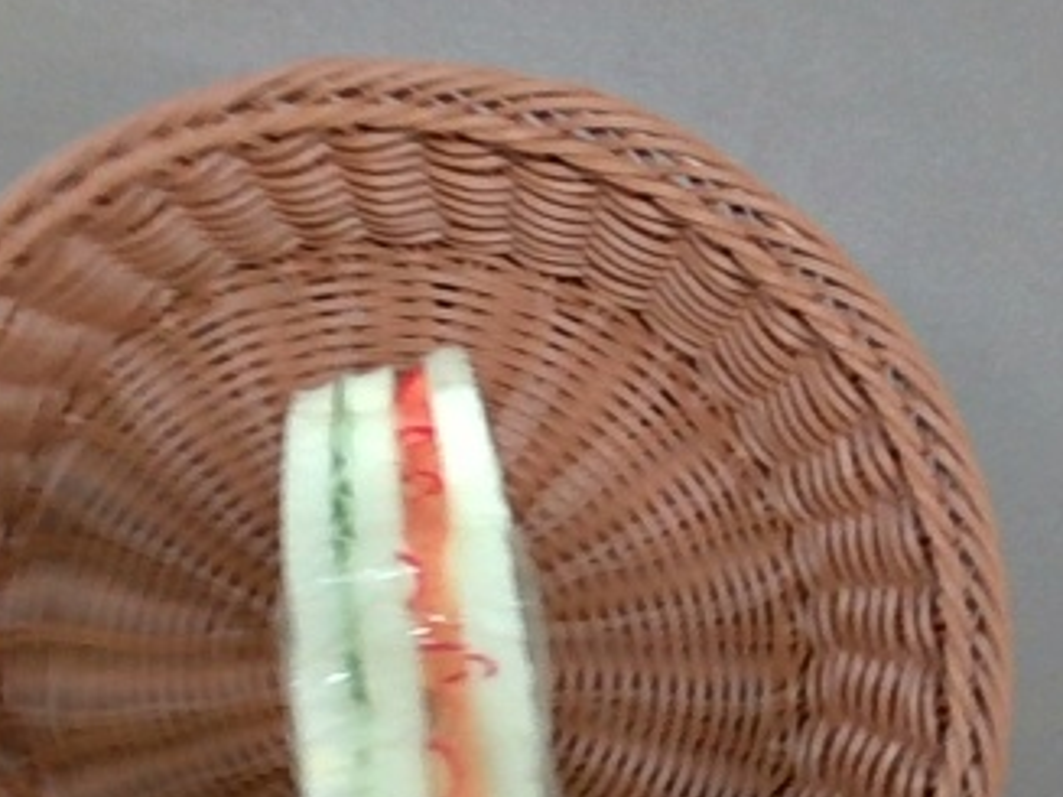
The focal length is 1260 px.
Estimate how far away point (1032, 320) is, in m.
0.333
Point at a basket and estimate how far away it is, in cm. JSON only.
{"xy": [778, 603], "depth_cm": 33.1}
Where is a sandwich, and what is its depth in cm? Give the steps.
Position in the image: (420, 704)
Edge pixels: (293, 724), (545, 693)
Size in the image = √((545 - 293)² + (724 - 693)²) = 254 px
True size ≈ 5.1 cm
Distance from the camera = focal length · true size / size in the image = 1260 · 5.1 / 254 = 25.3 cm
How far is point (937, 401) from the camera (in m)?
0.279
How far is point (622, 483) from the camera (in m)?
0.329
